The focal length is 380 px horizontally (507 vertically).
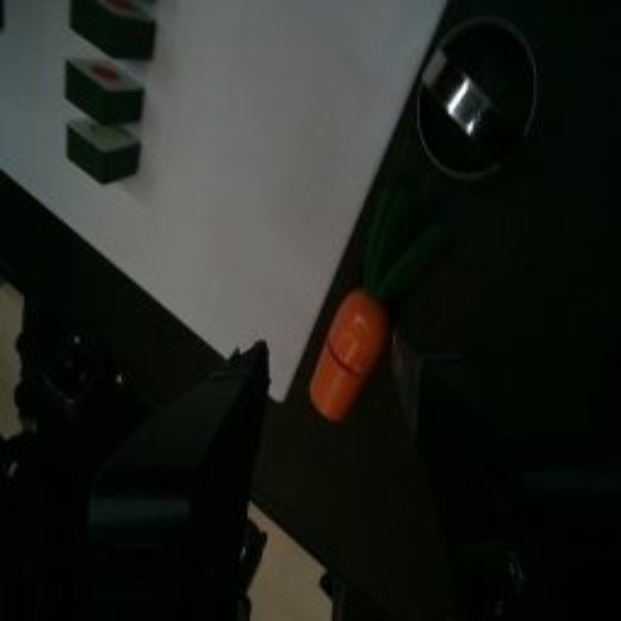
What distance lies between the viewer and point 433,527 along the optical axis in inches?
12.51

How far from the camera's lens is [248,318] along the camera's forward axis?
325 millimetres

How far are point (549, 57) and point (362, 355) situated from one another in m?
0.168

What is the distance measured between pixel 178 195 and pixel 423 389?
0.852 feet

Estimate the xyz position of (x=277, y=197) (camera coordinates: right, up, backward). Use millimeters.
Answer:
(-26, 62, -282)

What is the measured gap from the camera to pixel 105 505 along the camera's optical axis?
0.071m

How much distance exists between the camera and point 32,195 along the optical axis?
14.97 inches

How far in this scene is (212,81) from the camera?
27.3 centimetres

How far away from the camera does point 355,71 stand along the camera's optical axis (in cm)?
23.7

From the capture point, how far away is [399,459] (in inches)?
12.23

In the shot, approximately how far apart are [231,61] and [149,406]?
0.281 metres

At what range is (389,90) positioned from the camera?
23.3cm

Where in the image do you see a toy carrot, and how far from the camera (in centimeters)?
(352, 348), 26.8 centimeters

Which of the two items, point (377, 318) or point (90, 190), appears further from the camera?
point (90, 190)

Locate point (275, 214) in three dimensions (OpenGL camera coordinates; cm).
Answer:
(-2.8, 5.3, -28.6)

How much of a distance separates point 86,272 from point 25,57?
149mm

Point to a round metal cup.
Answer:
[476,100]

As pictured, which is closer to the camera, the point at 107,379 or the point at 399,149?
the point at 399,149
